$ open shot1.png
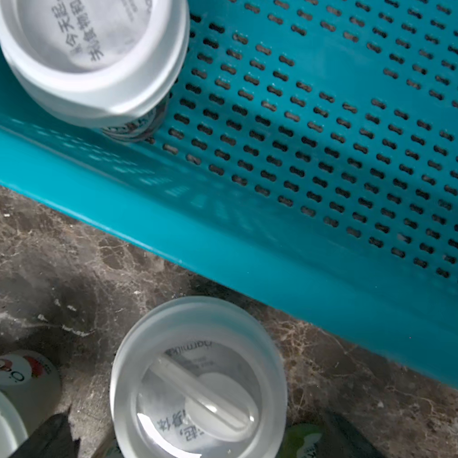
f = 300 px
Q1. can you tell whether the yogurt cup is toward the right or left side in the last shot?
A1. left

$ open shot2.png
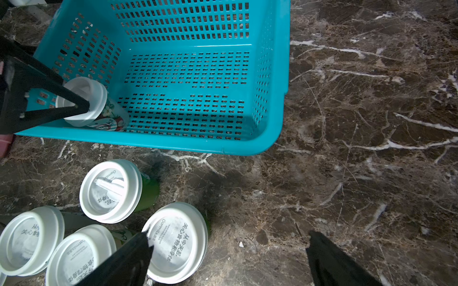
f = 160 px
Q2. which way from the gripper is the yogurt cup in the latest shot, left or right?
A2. left

